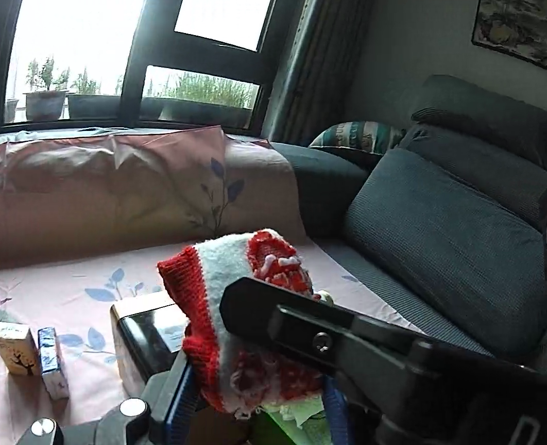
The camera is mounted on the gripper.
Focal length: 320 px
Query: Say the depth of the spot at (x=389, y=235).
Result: 82.6 centimetres.
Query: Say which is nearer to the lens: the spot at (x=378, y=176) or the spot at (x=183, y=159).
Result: The spot at (x=183, y=159).
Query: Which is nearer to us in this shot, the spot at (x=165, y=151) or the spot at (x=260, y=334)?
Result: The spot at (x=260, y=334).
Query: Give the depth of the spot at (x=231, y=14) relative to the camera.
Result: 117.8 centimetres.
